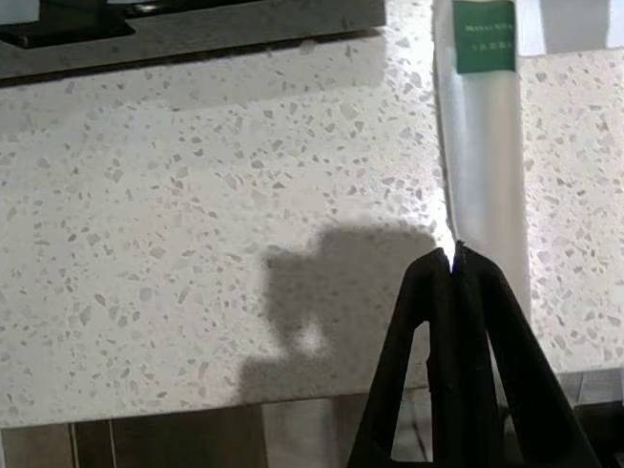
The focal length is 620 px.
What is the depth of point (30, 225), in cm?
25.4
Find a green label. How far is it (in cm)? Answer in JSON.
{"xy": [482, 18], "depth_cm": 23.8}
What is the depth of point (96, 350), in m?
0.256
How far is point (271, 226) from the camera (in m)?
0.252
